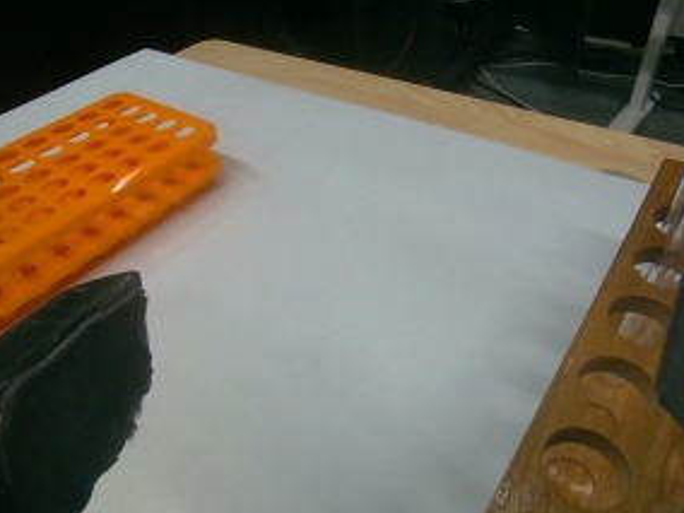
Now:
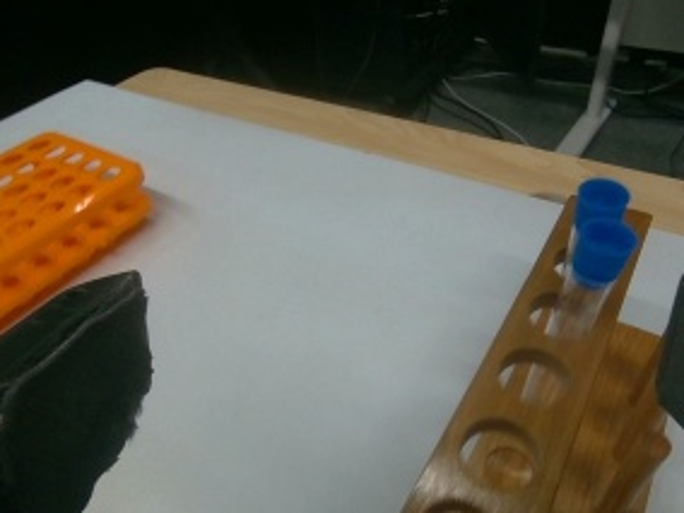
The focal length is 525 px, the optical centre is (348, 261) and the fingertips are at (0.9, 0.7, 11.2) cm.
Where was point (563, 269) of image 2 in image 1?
[666, 227]
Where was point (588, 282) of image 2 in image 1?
out of view
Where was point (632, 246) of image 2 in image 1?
out of view
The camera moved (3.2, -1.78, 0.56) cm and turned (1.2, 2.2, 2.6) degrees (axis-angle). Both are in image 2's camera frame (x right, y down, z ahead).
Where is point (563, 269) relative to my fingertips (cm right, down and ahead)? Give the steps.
Same point in image 1: (666, 227)
Lens distortion: small
With the camera's turn undone = (666, 227) rotated by (-1.2, -2.2, -2.6) degrees = (637, 225)
Shift in x = 637 - 563 = 74 px
Pixels from centre = 637 - 348 = 289 px
Depth = (focal length * move right - pixels from centre * move ahead) / shift = (525 * 3.2 - 289 * 0.56) / 74 = (1680 - 161.84) / 74 = 1518.16 / 74 = 20.5 cm
Right of the camera = (x - centre x) * depth / focal length = (563 - 348) * 20.5 / 525 = 8.4 cm
Down from the camera = (y - centre y) * depth / focal length = (269 - 261) * 20.5 / 525 = 0.3 cm
From the fingertips = (right, down, depth) - fingertips = (8.4, 0.3, 20.5) - (0.9, 0.7, 11.2) = (7.5, -0.4, 9.3) cm
Between the fingers? no
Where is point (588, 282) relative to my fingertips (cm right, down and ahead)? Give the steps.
Same point in image 1: out of view, so can't triangulate
Depth by eye ~ 16.6 cm
Right of the camera = (x - centre x) * depth / focal length = (588 - 348) * 16.6 / 525 = 7.6 cm
Down from the camera = (y - centre y) * depth / focal length = (282 - 261) * 16.6 / 525 = 0.7 cm
From the fingertips = (right, down, depth) - fingertips = (7.6, 0.7, 16.6) - (0.9, 0.7, 11.2) = (6.7, 0.0, 5.4) cm
Between the fingers? no
